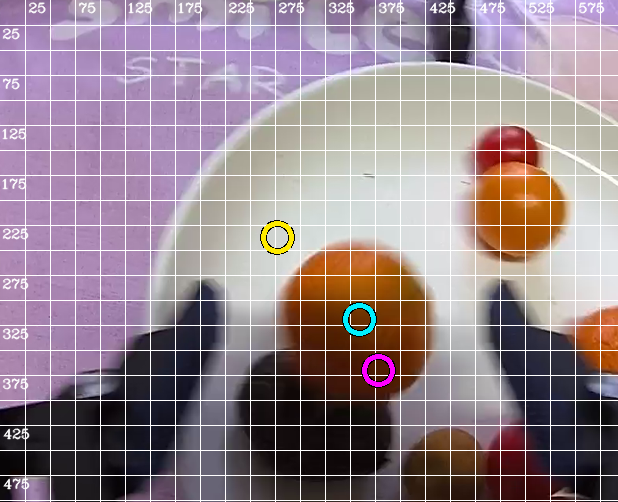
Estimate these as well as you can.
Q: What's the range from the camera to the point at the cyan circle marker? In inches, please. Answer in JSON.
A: {"result_in": 4.2}
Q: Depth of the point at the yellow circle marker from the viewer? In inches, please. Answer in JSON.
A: {"result_in": 7.3}
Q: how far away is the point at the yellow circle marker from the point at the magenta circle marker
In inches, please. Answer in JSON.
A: {"result_in": 3.4}
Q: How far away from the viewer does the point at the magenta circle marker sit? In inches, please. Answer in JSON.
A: {"result_in": 4.3}
